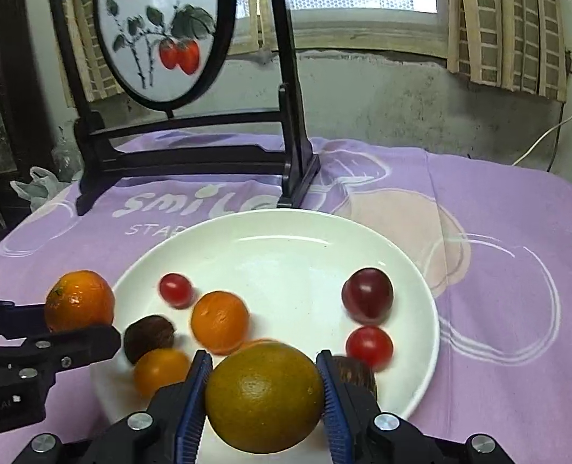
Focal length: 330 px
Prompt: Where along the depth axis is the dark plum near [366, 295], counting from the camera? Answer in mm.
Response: 224

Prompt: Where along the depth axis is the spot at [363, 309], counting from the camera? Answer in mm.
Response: 225

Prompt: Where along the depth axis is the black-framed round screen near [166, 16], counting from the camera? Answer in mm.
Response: 312

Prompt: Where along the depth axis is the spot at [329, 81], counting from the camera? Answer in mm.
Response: 916

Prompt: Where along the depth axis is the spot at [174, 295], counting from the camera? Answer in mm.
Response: 258

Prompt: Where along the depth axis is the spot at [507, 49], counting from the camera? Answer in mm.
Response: 543

